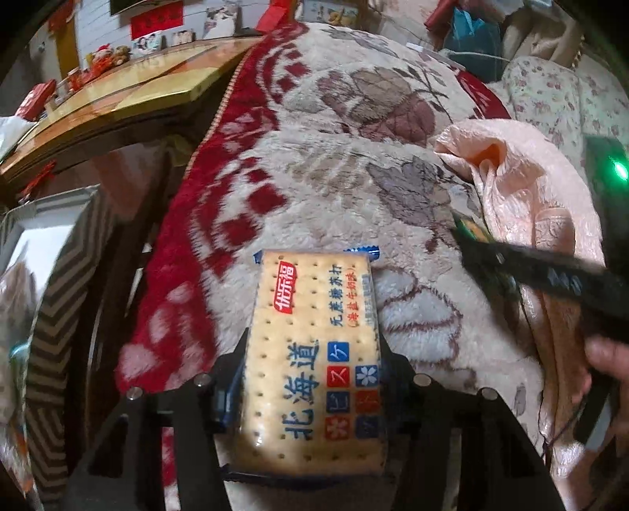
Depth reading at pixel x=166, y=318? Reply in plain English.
The depth is 12.6 cm.
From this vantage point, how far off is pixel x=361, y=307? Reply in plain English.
The camera is 10.7 cm from pixel x=361, y=307.
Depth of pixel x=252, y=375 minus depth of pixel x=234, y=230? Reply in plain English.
-7.0 cm, approximately.
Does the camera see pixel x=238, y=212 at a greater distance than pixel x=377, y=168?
no
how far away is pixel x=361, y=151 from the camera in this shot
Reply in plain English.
Around 21.7 cm.
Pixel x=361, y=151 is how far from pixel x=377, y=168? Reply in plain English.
It's about 2.6 cm.
